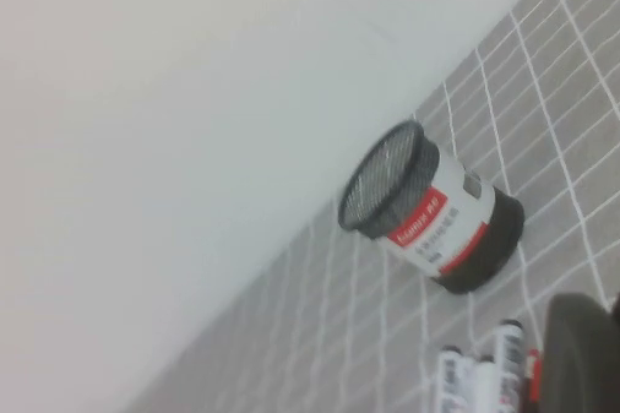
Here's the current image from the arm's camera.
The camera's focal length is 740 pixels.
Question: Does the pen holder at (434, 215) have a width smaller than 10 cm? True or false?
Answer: true

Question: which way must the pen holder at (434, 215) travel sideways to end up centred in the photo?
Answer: left

